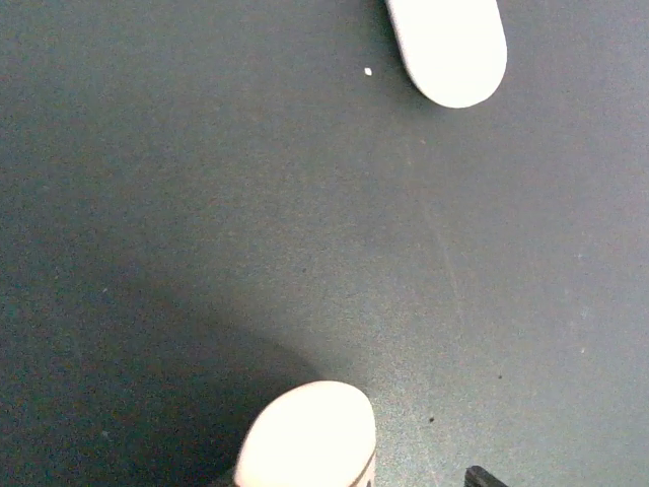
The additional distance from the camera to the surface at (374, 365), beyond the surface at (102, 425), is 3.8 centimeters.
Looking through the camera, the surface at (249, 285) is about 11.4 centimeters away.
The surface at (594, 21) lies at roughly 22.7 centimeters from the camera.
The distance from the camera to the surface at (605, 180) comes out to 22.1 centimeters.
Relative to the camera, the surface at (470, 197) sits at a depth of 16.1 centimeters.
